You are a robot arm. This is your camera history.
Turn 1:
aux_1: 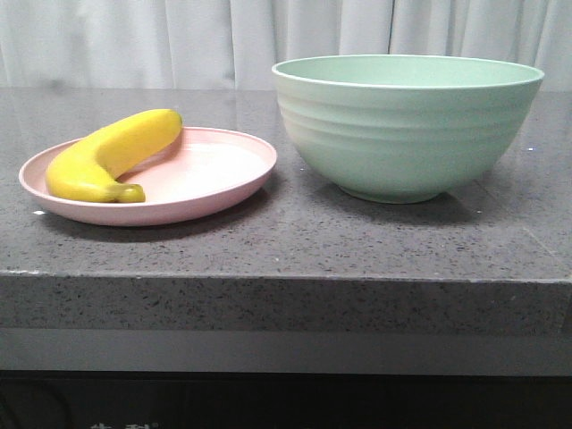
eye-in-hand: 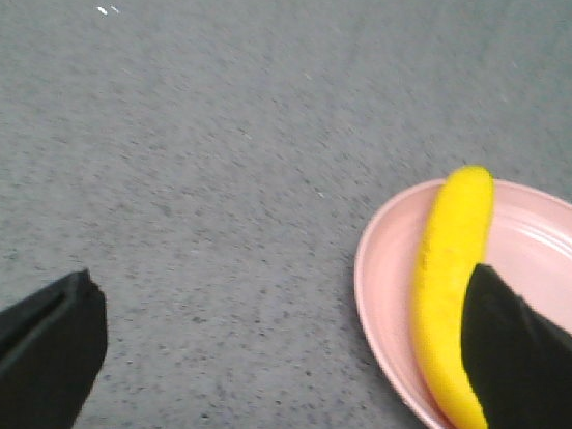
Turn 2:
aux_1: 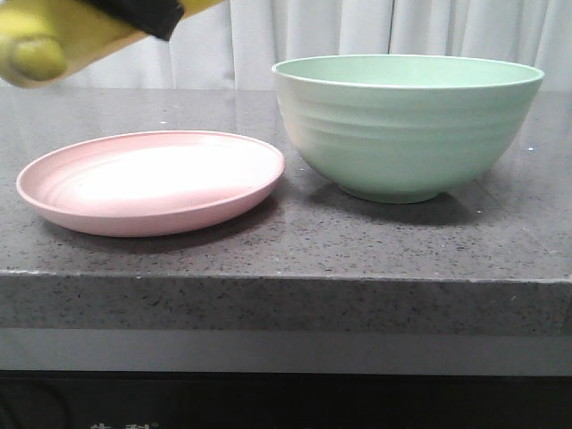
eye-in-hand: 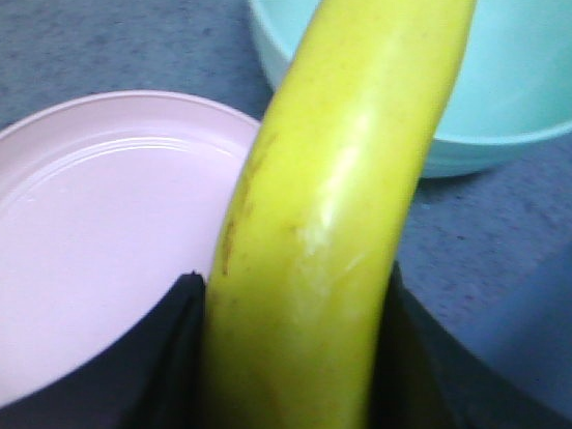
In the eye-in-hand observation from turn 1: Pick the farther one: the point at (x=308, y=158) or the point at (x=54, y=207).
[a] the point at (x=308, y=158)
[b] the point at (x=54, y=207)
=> a
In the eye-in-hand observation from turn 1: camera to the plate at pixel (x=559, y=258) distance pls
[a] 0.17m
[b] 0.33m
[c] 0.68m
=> b
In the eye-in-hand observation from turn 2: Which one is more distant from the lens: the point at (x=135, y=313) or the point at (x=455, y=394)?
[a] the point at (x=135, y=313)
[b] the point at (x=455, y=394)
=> a
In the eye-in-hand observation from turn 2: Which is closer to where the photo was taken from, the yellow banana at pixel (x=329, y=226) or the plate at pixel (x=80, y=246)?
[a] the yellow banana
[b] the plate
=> a
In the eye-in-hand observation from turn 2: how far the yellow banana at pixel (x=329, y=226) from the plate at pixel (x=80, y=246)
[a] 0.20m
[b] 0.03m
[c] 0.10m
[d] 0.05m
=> a
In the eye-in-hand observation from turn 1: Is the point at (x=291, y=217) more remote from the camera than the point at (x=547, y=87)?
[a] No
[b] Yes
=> a
